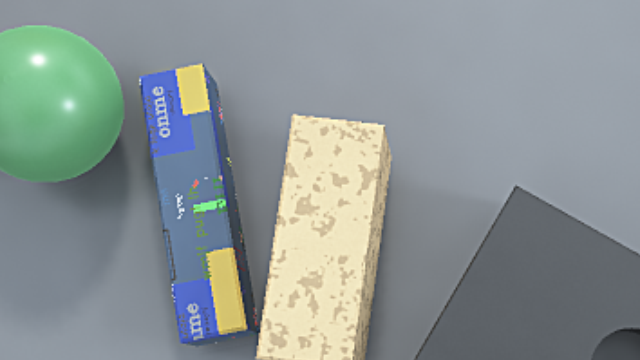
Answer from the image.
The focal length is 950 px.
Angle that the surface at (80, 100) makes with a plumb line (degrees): 39 deg
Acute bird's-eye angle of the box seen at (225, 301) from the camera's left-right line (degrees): 80 deg
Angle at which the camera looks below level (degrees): 75 deg
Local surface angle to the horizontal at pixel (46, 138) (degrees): 48 deg
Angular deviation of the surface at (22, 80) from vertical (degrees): 81 deg
